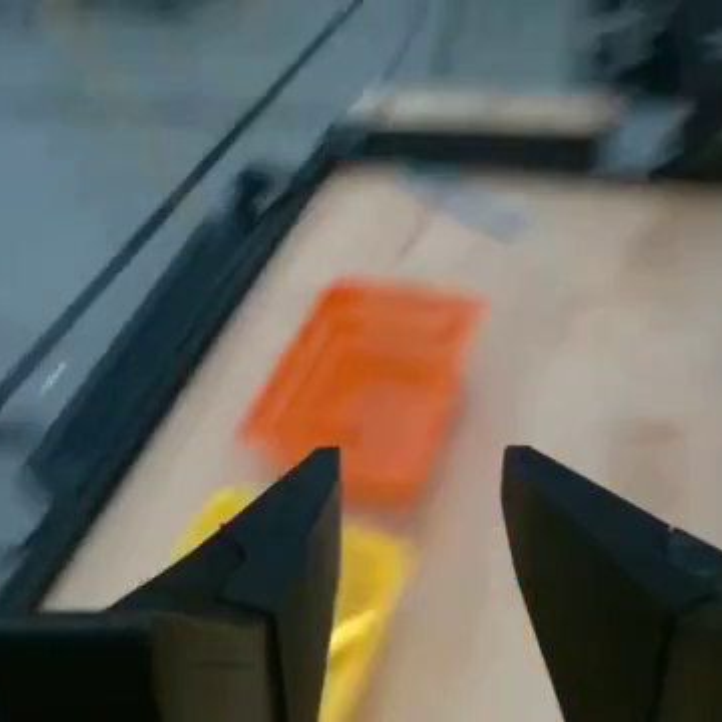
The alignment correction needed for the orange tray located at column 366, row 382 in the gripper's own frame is 1.3 cm left and 11.6 cm down.
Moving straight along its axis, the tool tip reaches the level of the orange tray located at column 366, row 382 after 34.4 cm.
